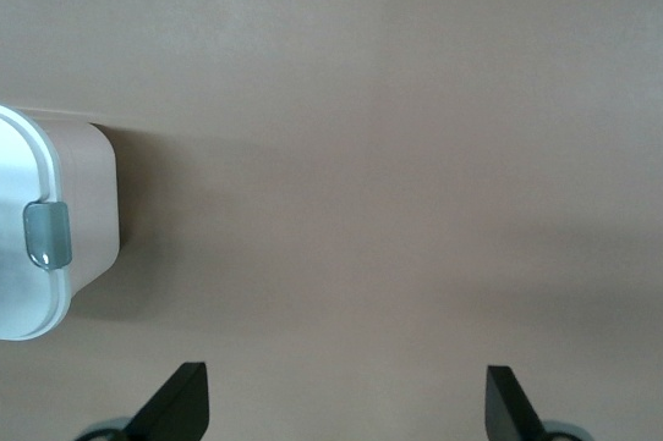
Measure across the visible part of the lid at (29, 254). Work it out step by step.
Physical span ≈ 21.7 cm
Endpoints: (29, 119), (29, 337)
Apparent span = 337 - 119 = 218 px
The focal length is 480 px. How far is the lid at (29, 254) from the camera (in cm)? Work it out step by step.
Distance = focal length × physical span / apparent span = 480 × 21.7 / 218 = 47.8 cm
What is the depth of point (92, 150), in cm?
52.0
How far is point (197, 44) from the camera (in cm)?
54.6
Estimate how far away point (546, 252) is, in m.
0.580
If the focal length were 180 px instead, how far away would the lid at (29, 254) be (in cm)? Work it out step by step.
Distance = focal length × physical span / apparent span = 180 × 21.7 / 218 = 17.9 cm
